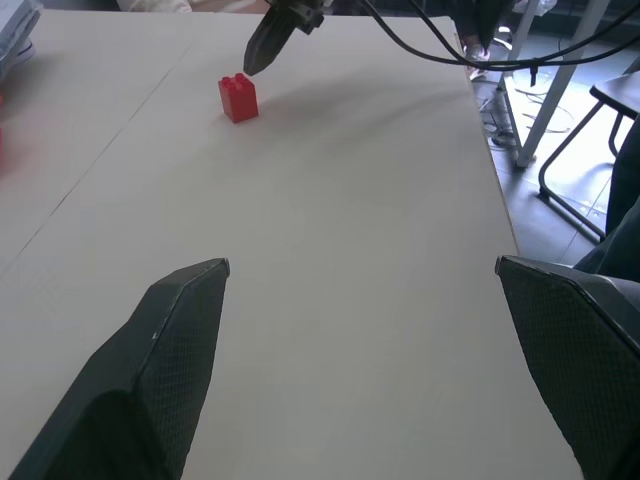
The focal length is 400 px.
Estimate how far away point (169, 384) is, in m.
0.065
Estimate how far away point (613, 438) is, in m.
0.063
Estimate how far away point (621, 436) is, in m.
0.061
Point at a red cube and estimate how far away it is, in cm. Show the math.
Location: (236, 89)
Edge pixels: (234, 76), (244, 120)
Size in pixels = √((244 - 234)² + (120 - 76)²) = 45 px
Physical size ≈ 4.7 cm
Depth = focal length × physical size / size in pixels = 400 × 4.7 / 45 = 41.8 cm
